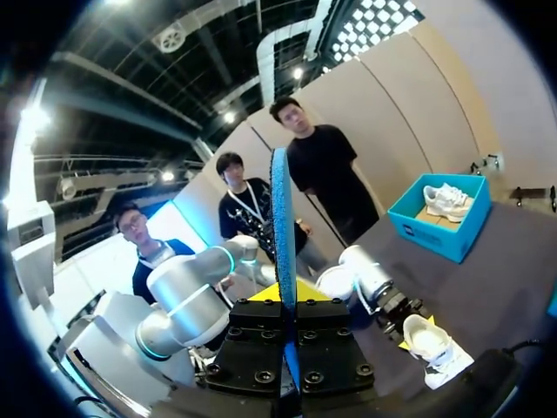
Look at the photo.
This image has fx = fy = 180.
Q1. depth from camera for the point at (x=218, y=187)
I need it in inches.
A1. 71.9in

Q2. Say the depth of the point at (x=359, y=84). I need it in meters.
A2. 1.473m

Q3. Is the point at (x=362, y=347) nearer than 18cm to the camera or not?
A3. no

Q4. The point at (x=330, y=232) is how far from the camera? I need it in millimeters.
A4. 1742mm

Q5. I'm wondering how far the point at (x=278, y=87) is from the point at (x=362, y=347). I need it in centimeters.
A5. 648.9cm

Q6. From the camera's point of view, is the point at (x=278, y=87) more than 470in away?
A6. no

